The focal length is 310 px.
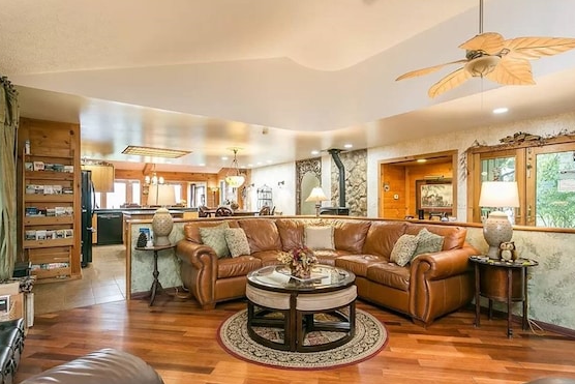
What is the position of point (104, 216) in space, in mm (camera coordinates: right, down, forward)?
(-4734, 658, 8149)

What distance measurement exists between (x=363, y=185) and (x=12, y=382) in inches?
244

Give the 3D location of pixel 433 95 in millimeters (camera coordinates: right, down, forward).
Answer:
(1317, -860, 2730)

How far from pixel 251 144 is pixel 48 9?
417 centimetres

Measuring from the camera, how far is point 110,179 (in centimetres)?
1008

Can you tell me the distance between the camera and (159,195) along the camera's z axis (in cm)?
670

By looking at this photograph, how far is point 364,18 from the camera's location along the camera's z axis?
2524 millimetres

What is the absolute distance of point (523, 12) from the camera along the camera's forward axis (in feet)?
6.78

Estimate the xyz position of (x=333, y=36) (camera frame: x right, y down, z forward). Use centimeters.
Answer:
(52, -171, 342)

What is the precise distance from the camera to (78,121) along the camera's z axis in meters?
4.58

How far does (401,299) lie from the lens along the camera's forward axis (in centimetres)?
306

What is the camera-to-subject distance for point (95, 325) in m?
3.01

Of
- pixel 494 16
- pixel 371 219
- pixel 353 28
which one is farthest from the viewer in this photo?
pixel 371 219

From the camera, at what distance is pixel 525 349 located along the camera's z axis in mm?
2412

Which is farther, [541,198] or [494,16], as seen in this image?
[541,198]

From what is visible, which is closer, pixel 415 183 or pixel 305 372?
pixel 305 372

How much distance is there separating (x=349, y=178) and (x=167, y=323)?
5.21 meters

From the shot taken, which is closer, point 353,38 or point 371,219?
point 353,38

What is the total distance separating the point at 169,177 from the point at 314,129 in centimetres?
914

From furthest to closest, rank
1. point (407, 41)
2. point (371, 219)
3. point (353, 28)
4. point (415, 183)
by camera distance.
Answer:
point (415, 183) → point (371, 219) → point (407, 41) → point (353, 28)

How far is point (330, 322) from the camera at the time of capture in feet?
9.59

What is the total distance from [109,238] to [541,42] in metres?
9.21

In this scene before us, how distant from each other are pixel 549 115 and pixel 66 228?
23.1ft
